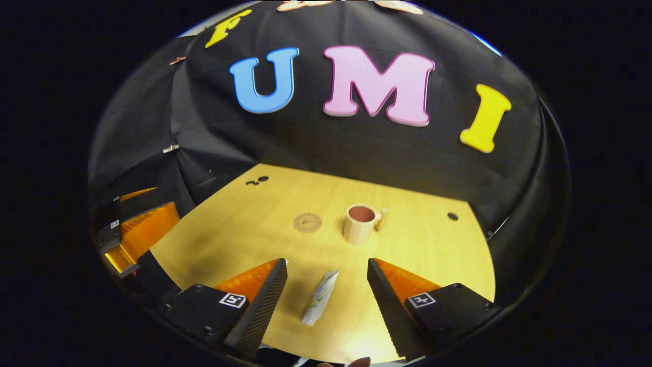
What depth would a depth sensor at the camera report for the surface at (404, 238)?
(a) 905 millimetres (b) 436 millimetres (c) 1876 millimetres
-> (b)
How far back is the light wooden desktop at pixel (244, 229) relative to the surface at (381, 268), as seen by the camera?
(a) 198 millimetres (b) 332 millimetres
-> (b)
how far is it the surface at (235, 164) to the light wooden desktop at pixel (244, 229)
(a) 387 millimetres (b) 543 millimetres
-> (b)
Using depth, how far is the surface at (224, 272) from the surface at (437, 179)?
(a) 1373 millimetres (b) 820 millimetres
-> (b)
I'd like the distance from the camera to the surface at (388, 166).
(a) 613 millimetres (b) 873 millimetres
-> (a)
distance from camera to the surface at (224, 272)?
(a) 169 millimetres (b) 543 millimetres (c) 303 millimetres (d) 975 millimetres
-> (c)
Given the surface at (267, 293) and the surface at (235, 164), return the one closer to the camera.
(a) the surface at (235, 164) (b) the surface at (267, 293)
-> (b)
